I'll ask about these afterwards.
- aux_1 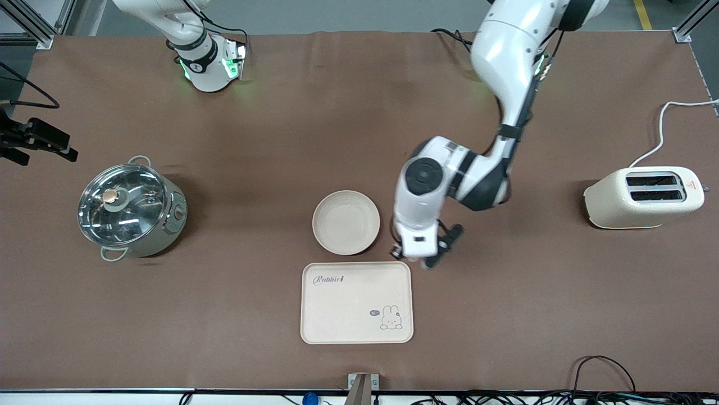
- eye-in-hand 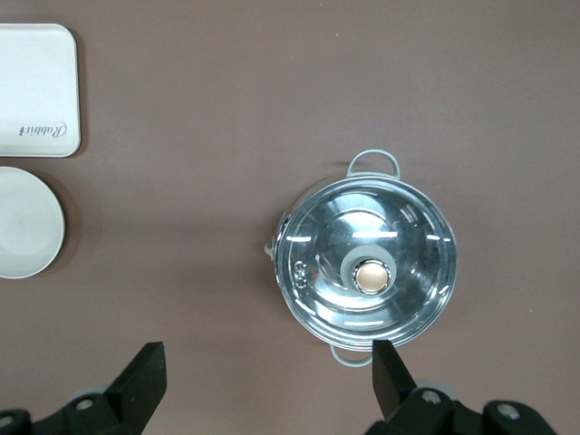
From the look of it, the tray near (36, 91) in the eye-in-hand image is 606 millimetres from the camera.
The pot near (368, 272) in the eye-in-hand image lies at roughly 437 millimetres from the camera.
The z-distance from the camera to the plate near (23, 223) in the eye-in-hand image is 633 millimetres.
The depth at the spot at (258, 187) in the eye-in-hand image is 603 millimetres.
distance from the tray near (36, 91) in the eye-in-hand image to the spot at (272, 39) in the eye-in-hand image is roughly 420 millimetres
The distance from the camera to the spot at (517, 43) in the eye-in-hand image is 552 millimetres.
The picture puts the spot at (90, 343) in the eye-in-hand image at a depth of 653 millimetres.
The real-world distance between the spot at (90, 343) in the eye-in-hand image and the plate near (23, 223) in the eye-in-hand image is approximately 253 millimetres.
